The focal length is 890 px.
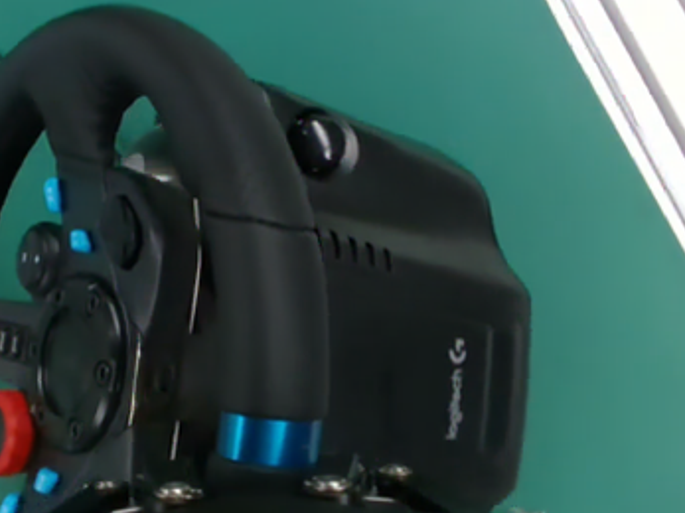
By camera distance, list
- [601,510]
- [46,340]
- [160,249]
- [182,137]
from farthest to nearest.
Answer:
[601,510], [46,340], [160,249], [182,137]

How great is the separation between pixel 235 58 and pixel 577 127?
201mm

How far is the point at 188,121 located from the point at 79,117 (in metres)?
0.085

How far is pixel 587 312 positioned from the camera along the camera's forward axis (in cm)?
52.0

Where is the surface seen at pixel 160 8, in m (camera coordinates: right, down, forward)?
(-0.107, -0.146, 0.517)

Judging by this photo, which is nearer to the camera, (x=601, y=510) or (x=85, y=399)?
(x=85, y=399)

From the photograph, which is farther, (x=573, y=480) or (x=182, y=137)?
(x=573, y=480)

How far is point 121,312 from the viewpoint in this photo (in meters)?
0.313

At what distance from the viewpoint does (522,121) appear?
52.3 centimetres

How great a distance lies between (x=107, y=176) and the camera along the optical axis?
1.060 feet

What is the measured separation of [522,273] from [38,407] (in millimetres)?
286

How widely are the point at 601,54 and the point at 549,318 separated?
0.156 meters

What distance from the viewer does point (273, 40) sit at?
1.702 ft

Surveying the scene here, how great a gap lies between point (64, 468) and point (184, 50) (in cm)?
16.3

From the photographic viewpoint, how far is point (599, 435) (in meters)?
0.517

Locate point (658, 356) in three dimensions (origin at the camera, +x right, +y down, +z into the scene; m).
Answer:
(0.176, 0.056, 0.521)

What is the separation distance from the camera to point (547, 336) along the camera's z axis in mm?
519

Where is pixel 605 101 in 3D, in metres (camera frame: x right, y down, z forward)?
(0.150, -0.089, 0.527)

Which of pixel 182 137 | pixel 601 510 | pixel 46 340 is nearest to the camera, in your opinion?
pixel 182 137

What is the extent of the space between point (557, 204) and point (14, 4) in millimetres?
338

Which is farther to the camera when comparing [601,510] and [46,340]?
[601,510]

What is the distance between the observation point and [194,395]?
0.319m

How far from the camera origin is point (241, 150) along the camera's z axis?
25.6 centimetres
